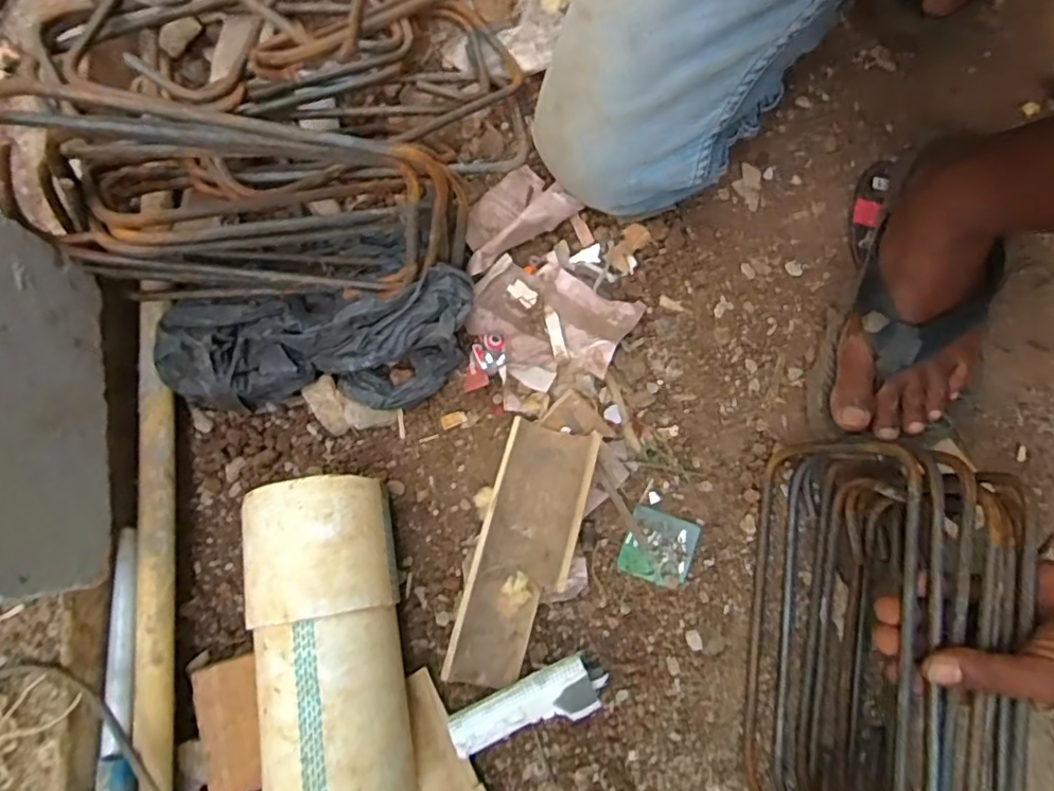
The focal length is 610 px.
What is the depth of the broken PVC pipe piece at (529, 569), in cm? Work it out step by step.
Endpoints: (560, 431), (485, 687)
True size ≈ 19.2 cm
Apparent size = √((560 - 485)² + (687 - 431)²) = 267 px
Distance = focal length · true size / apparent size = 610 · 19.2 / 267 = 43.9 cm
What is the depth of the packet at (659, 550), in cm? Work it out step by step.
Endpoints: (624, 538), (692, 562)
True size ≈ 5.4 cm
Apparent size = √((692 - 624)² + (562 - 538)²) = 72 px
Distance = focal length · true size / apparent size = 610 · 5.4 / 72 = 45.8 cm
